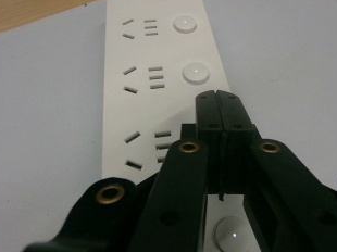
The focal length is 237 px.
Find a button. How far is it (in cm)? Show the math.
Pixel: (196, 72)
Edge pixels: (183, 72), (209, 72)
Apparent size = 209 - 183 = 26 px
True size ~ 1.5 cm
Depth = focal length * true size / apparent size = 237 * 1.5 / 26 = 13.7 cm
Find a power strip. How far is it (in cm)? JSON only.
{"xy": [130, 100], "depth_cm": 12.1}
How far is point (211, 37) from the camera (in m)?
0.151
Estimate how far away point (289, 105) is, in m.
0.167
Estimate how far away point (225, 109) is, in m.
0.095
